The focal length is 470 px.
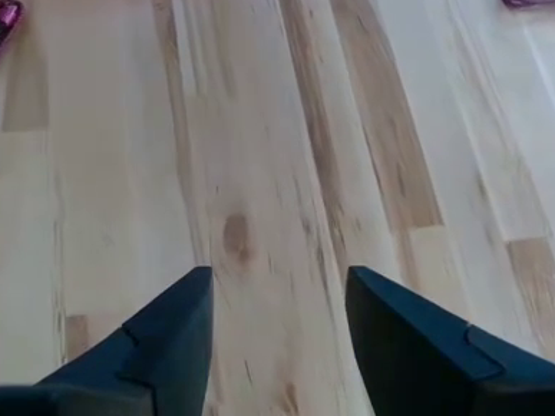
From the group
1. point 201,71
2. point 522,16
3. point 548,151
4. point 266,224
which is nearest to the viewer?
point 266,224

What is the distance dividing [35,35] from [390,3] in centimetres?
29.2

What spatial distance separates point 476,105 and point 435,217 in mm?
111

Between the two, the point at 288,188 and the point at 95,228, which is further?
the point at 288,188

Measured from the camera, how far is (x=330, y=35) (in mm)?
384

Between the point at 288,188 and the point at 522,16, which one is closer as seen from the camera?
the point at 288,188

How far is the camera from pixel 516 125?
395mm

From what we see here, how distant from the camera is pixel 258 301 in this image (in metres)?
0.30

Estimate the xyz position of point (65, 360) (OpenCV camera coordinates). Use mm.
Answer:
(-125, 89, 264)

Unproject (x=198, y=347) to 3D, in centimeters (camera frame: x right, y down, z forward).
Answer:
(-1.5, 2.6, 8.5)

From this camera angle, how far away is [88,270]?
11.14 inches

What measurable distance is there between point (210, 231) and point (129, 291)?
64 mm

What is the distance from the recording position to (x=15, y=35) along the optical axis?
322mm

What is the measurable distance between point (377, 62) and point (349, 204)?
129 millimetres

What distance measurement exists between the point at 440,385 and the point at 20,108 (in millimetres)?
325

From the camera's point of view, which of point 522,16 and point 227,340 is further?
point 522,16

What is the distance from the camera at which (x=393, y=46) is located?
0.39m

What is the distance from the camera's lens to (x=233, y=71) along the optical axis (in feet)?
1.16

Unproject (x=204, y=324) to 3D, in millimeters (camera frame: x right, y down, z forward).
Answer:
(-14, 22, 89)

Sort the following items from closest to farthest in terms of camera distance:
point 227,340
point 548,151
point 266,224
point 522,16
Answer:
point 227,340, point 266,224, point 548,151, point 522,16

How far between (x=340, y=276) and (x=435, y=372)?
0.828 ft

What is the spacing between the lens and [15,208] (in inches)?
11.20

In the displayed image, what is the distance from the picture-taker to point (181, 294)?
0.09 m
